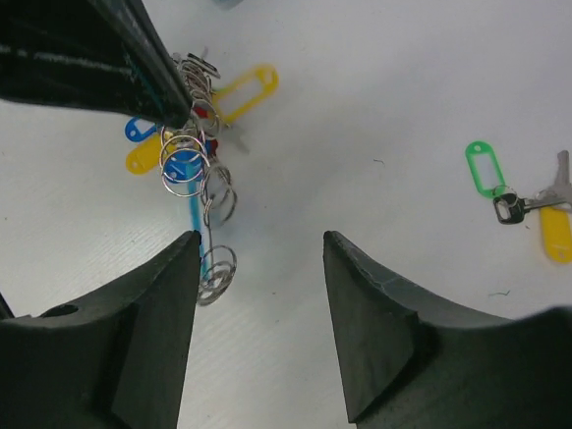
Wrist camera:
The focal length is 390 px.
(1) What is the distance that the fingertips are from the yellow-tagged key at (x=554, y=220), in centimeters? A rough figure will do.
Solution: 27
